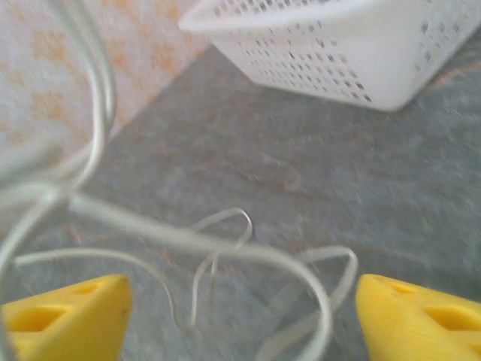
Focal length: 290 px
the white basket at (366, 53) forward separation from the gripper tips along the approach axis (centimeters) = 12
finger alignment to the white basket at (366, 53) (centimeters; use signs: + is left and up) = -7, 6
